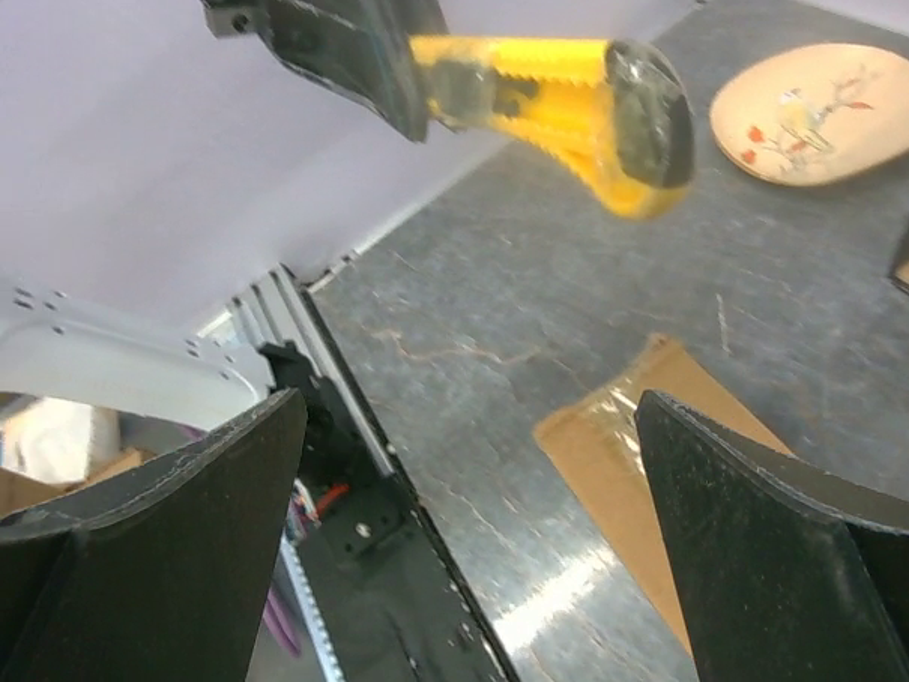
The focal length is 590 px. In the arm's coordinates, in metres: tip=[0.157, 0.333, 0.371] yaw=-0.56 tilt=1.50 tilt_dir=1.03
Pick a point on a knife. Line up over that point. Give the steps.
Knife: at (556, 89)
Spot straight below the gripper: (637, 624)
Error right in the image ≈ 0.038 m, ignoring height (the point only appears left of the landing spot because of the viewpoint)
Error up in the image ≈ 0.047 m
Image right, in the arm's axes = (cos(yaw), sin(yaw)) = (cos(-0.56), sin(-0.56)) = (0.847, -0.531)
Image up, in the arm's axes = (-sin(yaw), cos(yaw)) = (0.531, 0.847)
Move = error right × image right + error up × image up = 0.038 × (0.847, -0.531) + 0.047 × (0.531, 0.847) = (0.057, 0.020) m
Target = tip + move = (0.157, 0.333) + (0.057, 0.020) = (0.214, 0.353) m
Length of the move = √(0.057² + 0.020²) = 0.060 m
Already lined up (within 0.02 m)? 0.060 ≥ 0.02, so no
